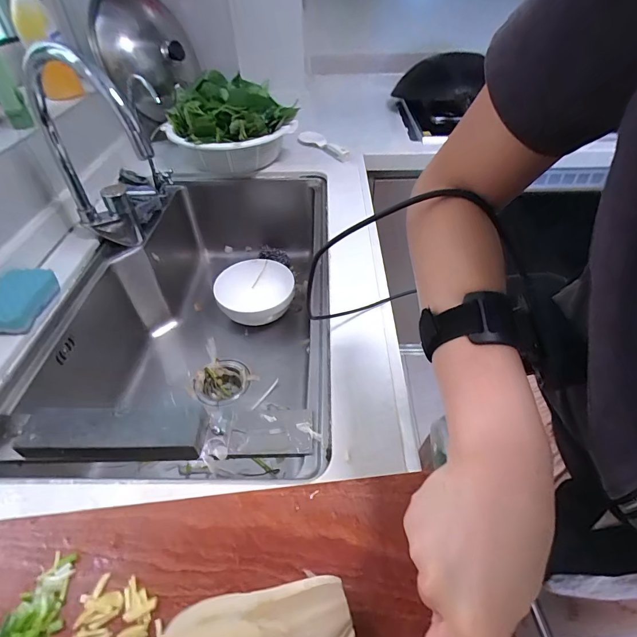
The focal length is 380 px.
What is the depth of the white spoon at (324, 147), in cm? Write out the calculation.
Edges: (299, 134), (348, 156)
True span across the line of sight ≈ 14.2 cm
Apparent span = √((348 − 299)² + (156 − 134)²) = 54 px
Depth = focal length × true span ÷ apparent span = 380 × 14.2 ÷ 54 = 99.9 cm
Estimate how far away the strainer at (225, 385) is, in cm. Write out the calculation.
Edges: (192, 383), (249, 382)
True span across the line of sight ≈ 11.7 cm
Apparent span = √((249 − 192)² + (383 − 382)²) = 57 px
Depth = focal length × true span ÷ apparent span = 380 × 11.7 ÷ 57 = 78.0 cm
